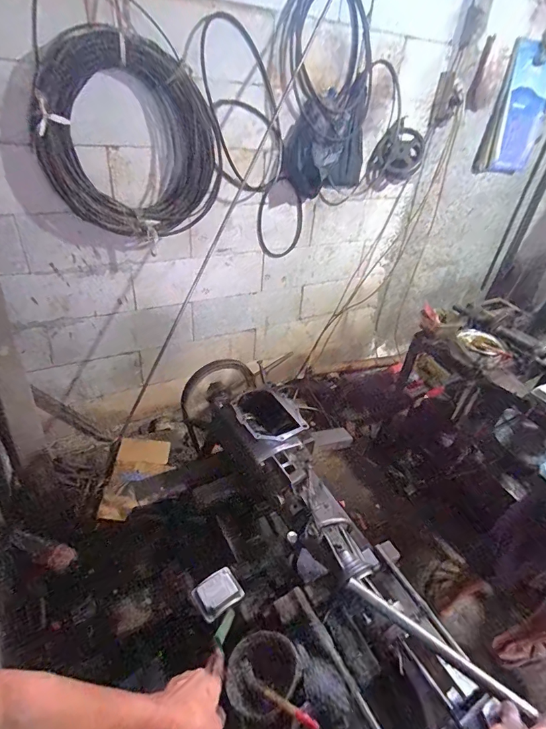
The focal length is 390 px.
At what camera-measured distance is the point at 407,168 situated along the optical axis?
1.764m

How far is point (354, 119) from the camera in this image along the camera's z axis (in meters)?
1.575

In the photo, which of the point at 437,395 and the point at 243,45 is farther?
the point at 437,395

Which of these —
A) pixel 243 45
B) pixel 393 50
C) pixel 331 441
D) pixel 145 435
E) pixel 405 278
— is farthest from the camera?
pixel 405 278

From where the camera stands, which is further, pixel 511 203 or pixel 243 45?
pixel 511 203

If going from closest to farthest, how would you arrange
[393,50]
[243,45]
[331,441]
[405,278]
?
[331,441], [243,45], [393,50], [405,278]

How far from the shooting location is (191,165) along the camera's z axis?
4.424 ft

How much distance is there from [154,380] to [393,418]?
1263mm

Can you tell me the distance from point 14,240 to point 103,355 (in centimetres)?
54.3

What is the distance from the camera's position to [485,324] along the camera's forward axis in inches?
64.96

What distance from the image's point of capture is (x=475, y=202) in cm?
221.3

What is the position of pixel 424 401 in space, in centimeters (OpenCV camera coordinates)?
(78.6, 19.5, 201.7)

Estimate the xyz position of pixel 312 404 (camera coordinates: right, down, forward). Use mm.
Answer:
(227, 231, 2218)

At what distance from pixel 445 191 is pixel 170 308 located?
146.9 centimetres

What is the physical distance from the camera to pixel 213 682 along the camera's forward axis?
54.0cm

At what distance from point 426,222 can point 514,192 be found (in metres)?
0.725

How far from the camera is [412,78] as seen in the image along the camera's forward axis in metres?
1.636

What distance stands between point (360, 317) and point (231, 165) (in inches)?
45.81

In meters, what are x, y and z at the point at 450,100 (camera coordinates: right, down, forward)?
(0.751, -1.115, 1.712)

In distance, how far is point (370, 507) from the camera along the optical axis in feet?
5.767

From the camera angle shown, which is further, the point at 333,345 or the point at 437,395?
the point at 333,345

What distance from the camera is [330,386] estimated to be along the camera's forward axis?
87.17 inches

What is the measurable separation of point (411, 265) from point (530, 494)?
128.4 centimetres
